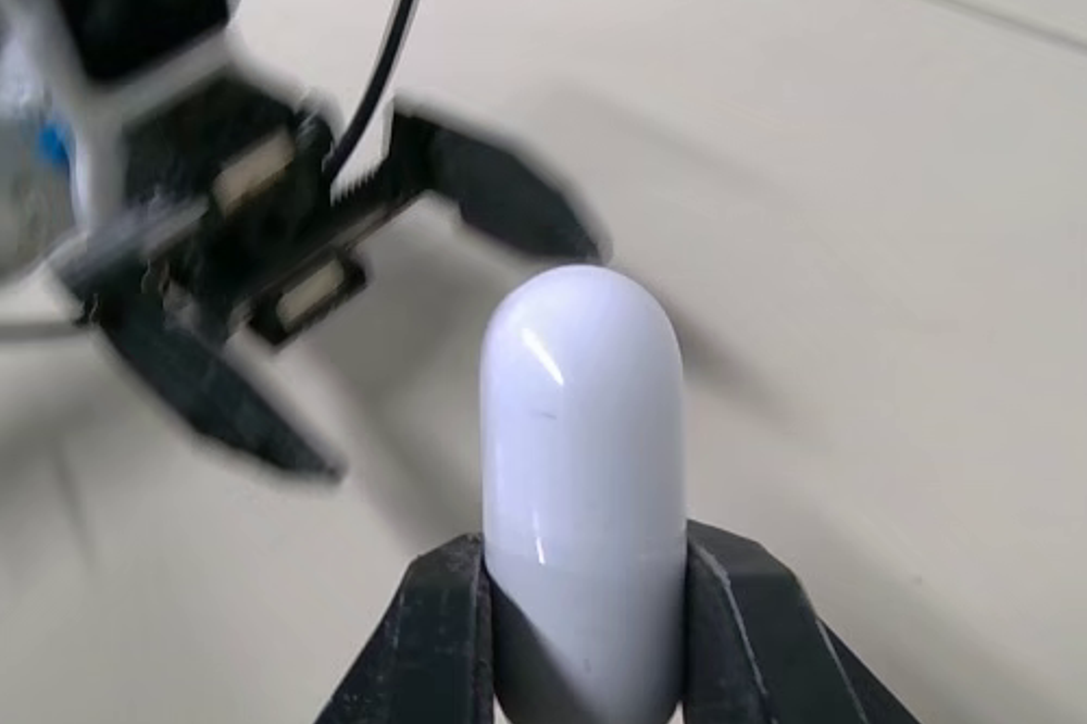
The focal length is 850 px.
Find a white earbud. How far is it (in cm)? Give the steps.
Position in the image: (583, 368)
Edge pixels: (486, 517), (686, 512)
Apparent size = sqrt((686 - 486)^2 + (517 - 512)^2) = 200 px
Physical size ≈ 2.0 cm
Depth = focal length * physical size / apparent size = 850 * 2.0 / 200 = 8.5 cm
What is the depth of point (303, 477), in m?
0.181
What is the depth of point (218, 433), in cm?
18.9
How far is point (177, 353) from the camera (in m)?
0.199
